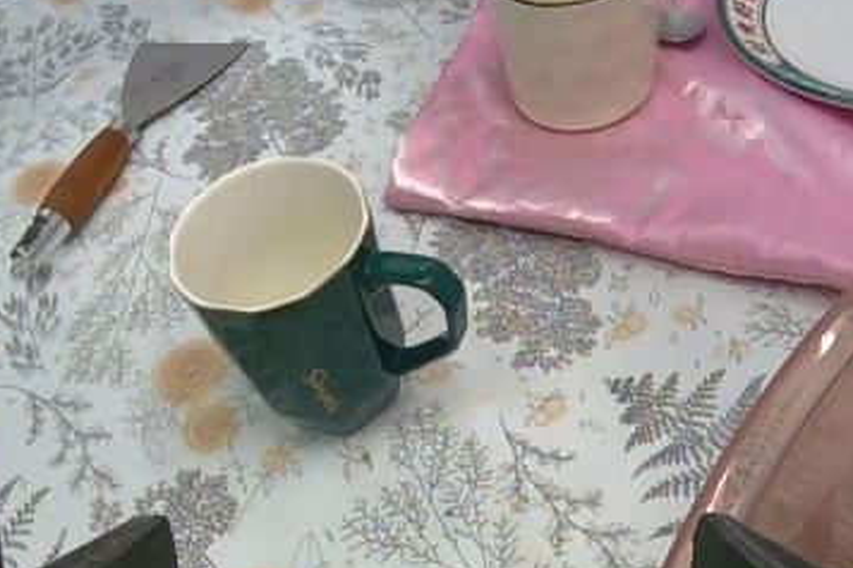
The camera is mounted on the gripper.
To push the dark green mug off the farther of the photo's left and right edges, which side of it do I poke, left or right? Left.
Would the dark green mug survive a crop that discards the right half of the image? Yes.
